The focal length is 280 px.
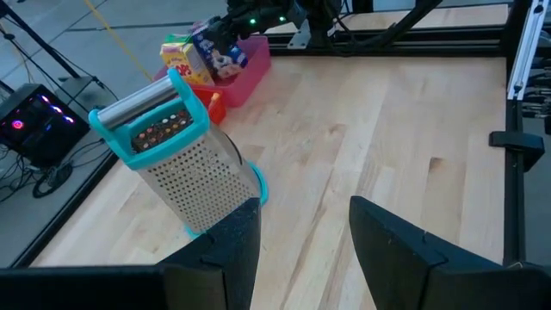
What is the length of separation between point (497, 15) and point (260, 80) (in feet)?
1.70

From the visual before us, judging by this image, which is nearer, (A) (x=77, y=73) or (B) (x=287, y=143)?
(B) (x=287, y=143)

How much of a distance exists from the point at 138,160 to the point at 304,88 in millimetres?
393

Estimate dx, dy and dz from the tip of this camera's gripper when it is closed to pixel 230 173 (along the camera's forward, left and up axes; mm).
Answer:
(284, 77, -3)

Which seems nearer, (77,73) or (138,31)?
(77,73)

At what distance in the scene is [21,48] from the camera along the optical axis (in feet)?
10.12

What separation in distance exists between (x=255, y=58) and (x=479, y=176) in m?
0.48

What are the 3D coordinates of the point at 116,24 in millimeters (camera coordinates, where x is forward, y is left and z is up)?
(3665, 2142, 1775)

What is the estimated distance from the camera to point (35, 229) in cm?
180.6

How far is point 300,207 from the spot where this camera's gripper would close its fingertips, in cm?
33.5

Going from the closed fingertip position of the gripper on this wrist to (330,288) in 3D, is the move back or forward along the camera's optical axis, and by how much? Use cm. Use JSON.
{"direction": "forward", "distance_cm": 24.6}

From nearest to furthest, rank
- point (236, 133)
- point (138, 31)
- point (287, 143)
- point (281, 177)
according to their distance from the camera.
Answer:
point (281, 177) → point (287, 143) → point (236, 133) → point (138, 31)

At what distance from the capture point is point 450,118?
1.502ft

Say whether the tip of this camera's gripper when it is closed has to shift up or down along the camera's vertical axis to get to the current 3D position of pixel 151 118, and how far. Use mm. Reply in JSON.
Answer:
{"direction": "up", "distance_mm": 72}

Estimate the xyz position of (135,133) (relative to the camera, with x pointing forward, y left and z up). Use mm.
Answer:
(364, 187, 33)

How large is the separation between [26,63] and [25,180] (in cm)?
192.9

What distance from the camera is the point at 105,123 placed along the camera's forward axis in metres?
0.30

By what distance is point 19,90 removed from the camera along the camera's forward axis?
2103mm

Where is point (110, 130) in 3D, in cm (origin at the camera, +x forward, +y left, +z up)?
(31.1, 18.8, 3.1)

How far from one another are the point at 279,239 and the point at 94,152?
2248mm

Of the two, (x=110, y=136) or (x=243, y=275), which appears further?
(x=110, y=136)

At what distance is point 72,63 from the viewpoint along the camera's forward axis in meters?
3.26

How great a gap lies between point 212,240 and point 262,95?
0.59 m

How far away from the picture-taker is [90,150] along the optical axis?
85.48 inches

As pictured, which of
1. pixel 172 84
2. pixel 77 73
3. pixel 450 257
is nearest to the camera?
pixel 450 257

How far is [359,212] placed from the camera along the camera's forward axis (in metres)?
0.10

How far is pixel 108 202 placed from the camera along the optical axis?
0.56 metres
